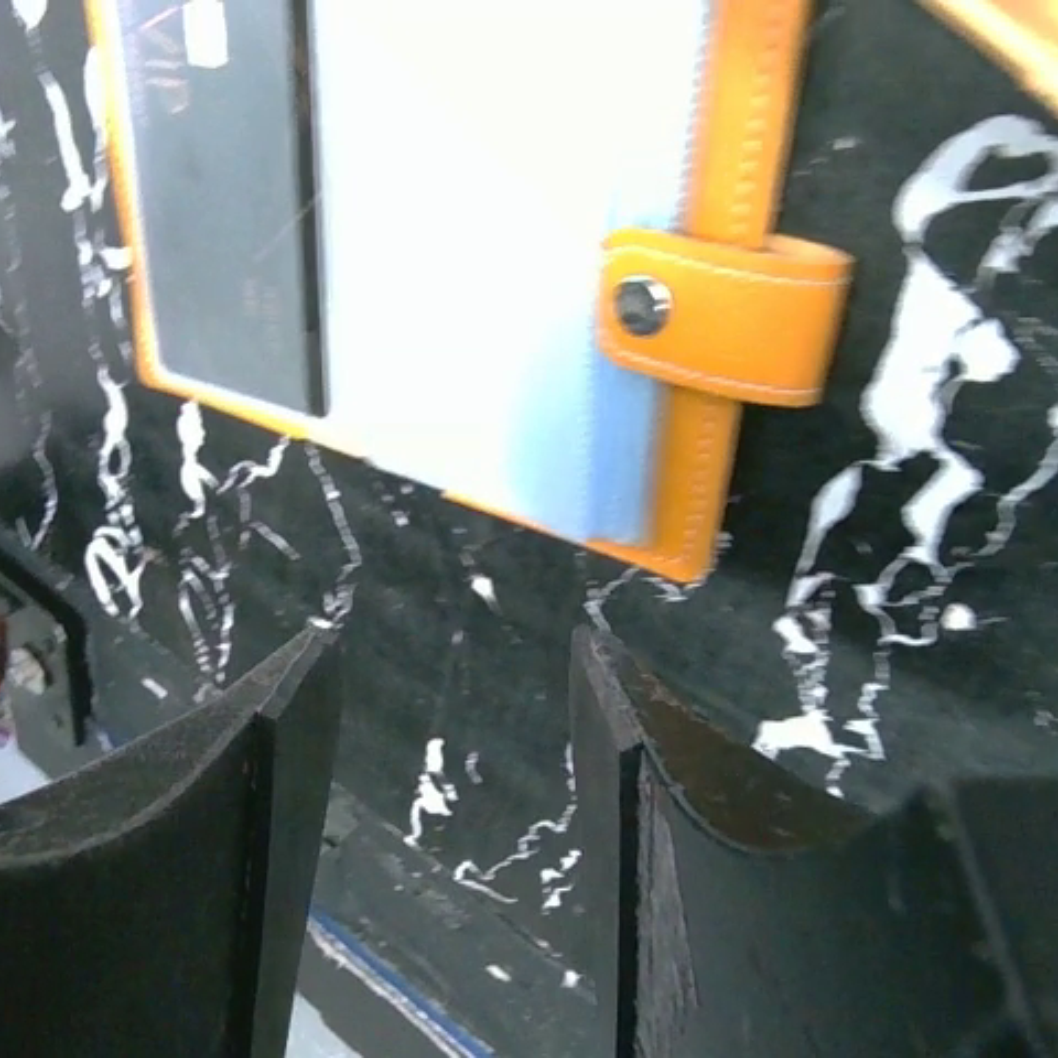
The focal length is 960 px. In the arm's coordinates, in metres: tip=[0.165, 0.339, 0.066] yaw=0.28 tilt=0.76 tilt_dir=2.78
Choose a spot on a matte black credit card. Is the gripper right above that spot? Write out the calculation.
Matte black credit card: at (208, 56)
Where the gripper would land: (585, 557)
Error right in the image ≈ -0.095 m
Error up in the image ≈ 0.085 m
Image right, in the arm's axes = (cos(yaw), sin(yaw)) = (cos(0.28), sin(0.28)) = (0.961, 0.276)
Image up, in the arm's axes = (-sin(yaw), cos(yaw)) = (-0.276, 0.961)
Move = error right × image right + error up × image up = -0.095 × (0.961, 0.276) + 0.085 × (-0.276, 0.961) = (-0.115, 0.055) m
Goal = tip + move = (0.165, 0.339) + (-0.115, 0.055) = (0.050, 0.394) m
Length of the move = √((-0.115)² + 0.055²) = 0.127 m
Lined up (within 0.02 m)? 0.127 ≥ 0.02, so no
